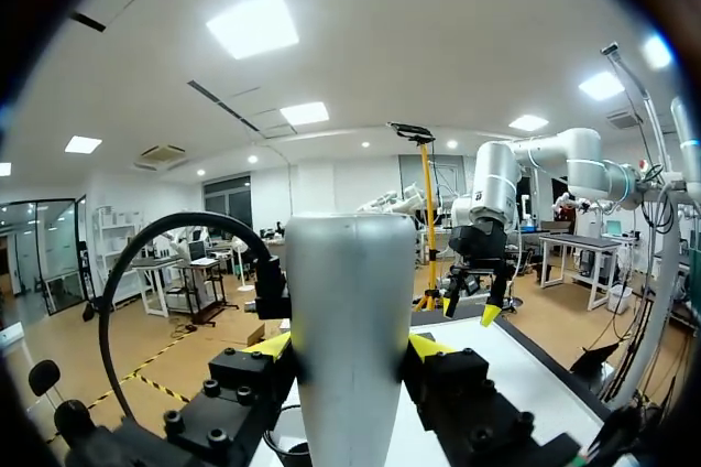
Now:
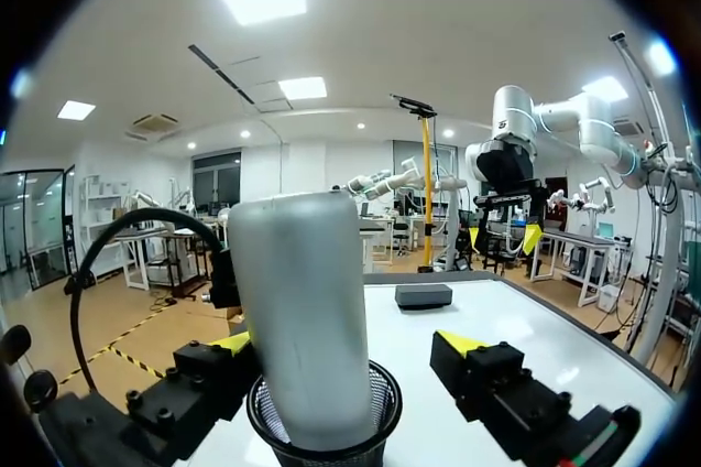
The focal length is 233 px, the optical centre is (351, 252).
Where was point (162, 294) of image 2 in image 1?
[182, 321]
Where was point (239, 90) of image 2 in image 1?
[242, 119]
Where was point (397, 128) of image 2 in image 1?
[401, 143]
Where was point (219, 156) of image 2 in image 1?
[229, 181]
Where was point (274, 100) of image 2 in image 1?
[278, 126]
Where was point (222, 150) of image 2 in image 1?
[231, 175]
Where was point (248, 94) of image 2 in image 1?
[251, 122]
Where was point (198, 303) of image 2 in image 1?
[217, 329]
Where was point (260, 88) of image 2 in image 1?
[263, 116]
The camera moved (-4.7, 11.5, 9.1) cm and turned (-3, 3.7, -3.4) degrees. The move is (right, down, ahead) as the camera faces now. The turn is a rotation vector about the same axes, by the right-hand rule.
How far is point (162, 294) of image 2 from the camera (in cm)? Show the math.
In image 1: (182, 321)
Lens distortion: too large to triangulate
Depth ≈ 212.8 cm
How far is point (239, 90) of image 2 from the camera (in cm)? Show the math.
In image 1: (242, 119)
Lens distortion: too large to triangulate
Depth ≈ 233.4 cm
